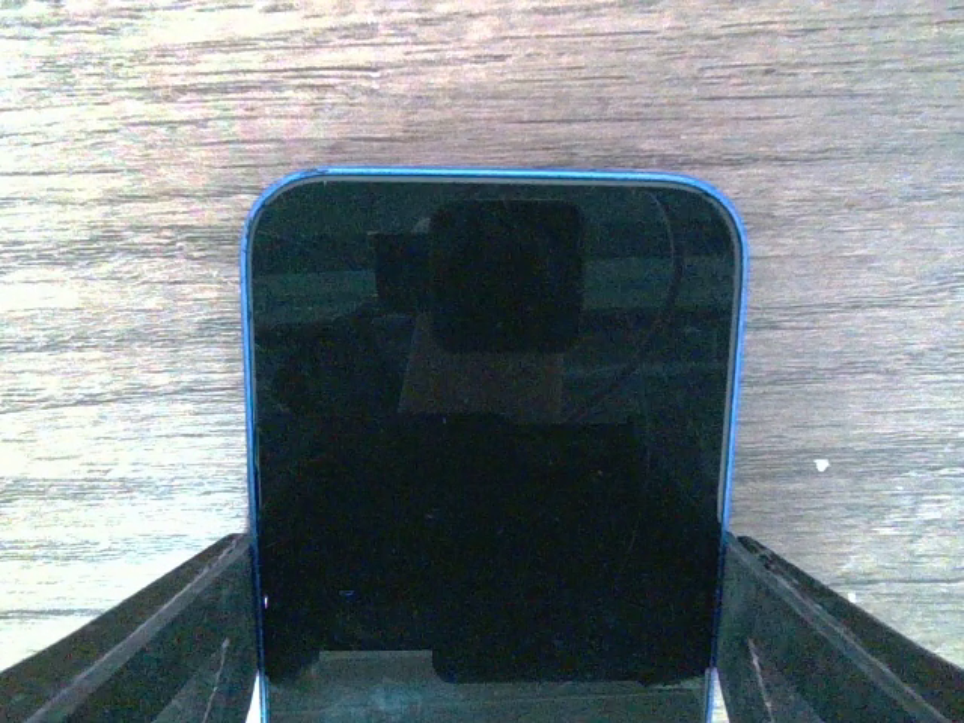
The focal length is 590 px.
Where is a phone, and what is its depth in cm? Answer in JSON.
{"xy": [490, 380], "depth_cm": 8.4}
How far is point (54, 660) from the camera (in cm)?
5.8
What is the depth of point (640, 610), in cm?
8.9
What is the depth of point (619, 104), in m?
0.087
